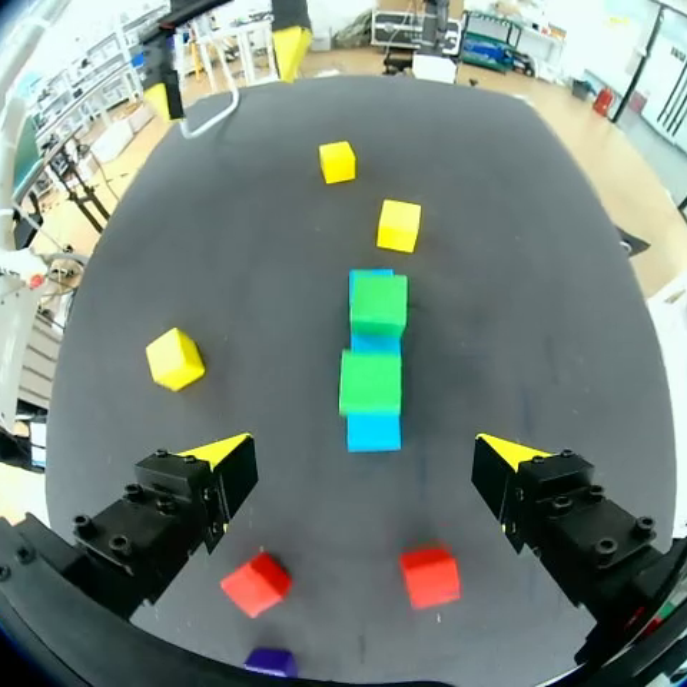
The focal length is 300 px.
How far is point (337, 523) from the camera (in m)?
0.17
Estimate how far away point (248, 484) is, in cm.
9.4
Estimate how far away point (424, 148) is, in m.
0.31
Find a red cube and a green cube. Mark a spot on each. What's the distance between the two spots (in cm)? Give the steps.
Red cube: at (428, 568), depth: about 13.5 cm
Green cube: at (371, 375), depth: about 14.9 cm
Offset in the image plane: about 12.1 cm
Depth offset = 14.9 - 13.5 = 1.4 cm
Distance = sqrt(offset in the image plane^2 + depth offset^2) = sqrt(12.1^2 + 1.4^2) = 12.2 cm
